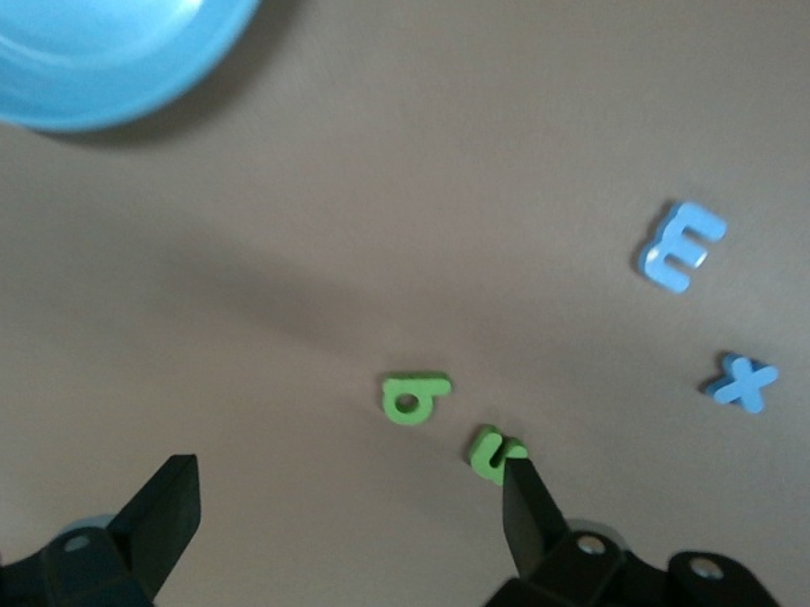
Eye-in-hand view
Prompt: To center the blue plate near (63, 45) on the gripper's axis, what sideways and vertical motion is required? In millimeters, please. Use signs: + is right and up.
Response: [-127, 162]

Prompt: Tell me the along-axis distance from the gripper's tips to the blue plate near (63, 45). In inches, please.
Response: 2.8

